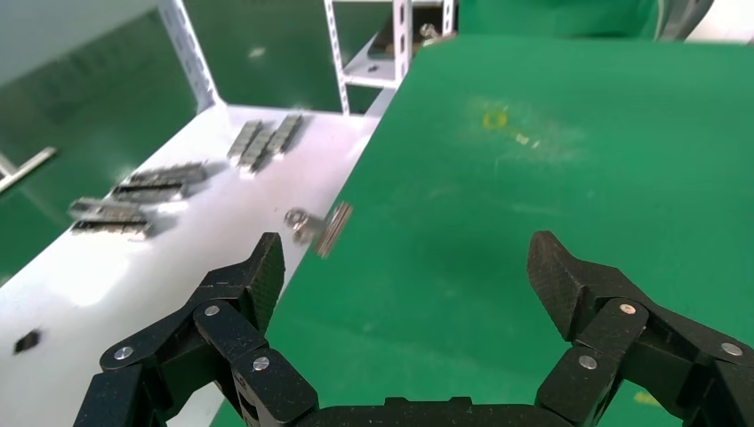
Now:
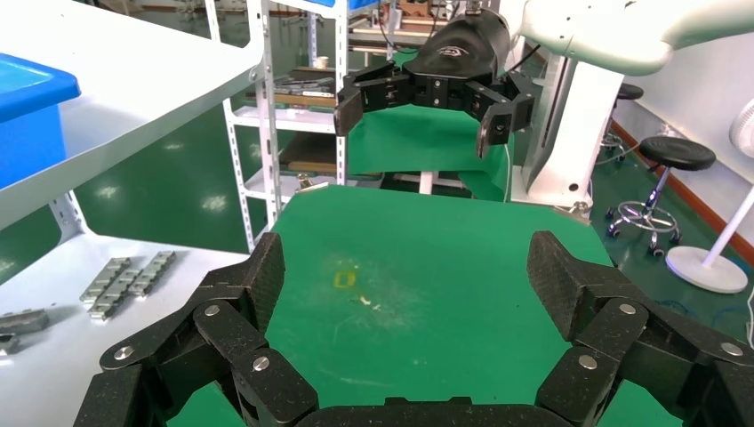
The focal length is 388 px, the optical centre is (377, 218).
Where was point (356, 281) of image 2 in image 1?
[508, 122]
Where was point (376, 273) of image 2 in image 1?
[529, 114]
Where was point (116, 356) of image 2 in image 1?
on the gripper
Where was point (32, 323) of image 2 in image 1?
[194, 174]
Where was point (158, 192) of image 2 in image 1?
[256, 93]
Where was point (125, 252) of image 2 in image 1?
[258, 116]
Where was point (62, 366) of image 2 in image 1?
[226, 209]
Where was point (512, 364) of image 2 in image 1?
[712, 198]
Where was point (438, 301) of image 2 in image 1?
[608, 139]
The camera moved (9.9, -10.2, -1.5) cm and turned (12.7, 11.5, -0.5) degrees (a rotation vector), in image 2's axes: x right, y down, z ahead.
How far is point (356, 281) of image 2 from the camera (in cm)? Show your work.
Same point in image 1: (508, 122)
Lens distortion: small
Corrected for the turn = (508, 122) rotated by (-12.7, -11.5, 0.5) degrees = (423, 213)
Parallax in y = 213 − 281 = -68 px
Pixels from centre = 213 − 218 = -5 px
Depth = (focal length × move down − pixels from centre × move ahead) ÷ parallax = (388 × (-10.2) − (-5) × (-1.5)) ÷ (-68) = (-3957.6 − 7.5) ÷ (-68) = -3965.1 ÷ (-68) = 58.3 cm
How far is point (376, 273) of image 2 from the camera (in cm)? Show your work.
Same point in image 1: (529, 114)
Lens distortion: small
Corrected for the turn = (529, 114) rotated by (-12.7, -11.5, 0.5) degrees = (442, 207)
Parallax in x = 442 − 376 = 66 px
Pixels from centre = 442 − 377 = 65 px
Depth = (focal length × move right − pixels from centre × move ahead) ÷ parallax = (388 × 9.9 − 65 × (-1.5)) ÷ 66 = (3841.2 − (-97.5)) ÷ 66 = 3938.7 ÷ 66 = 59.7 cm
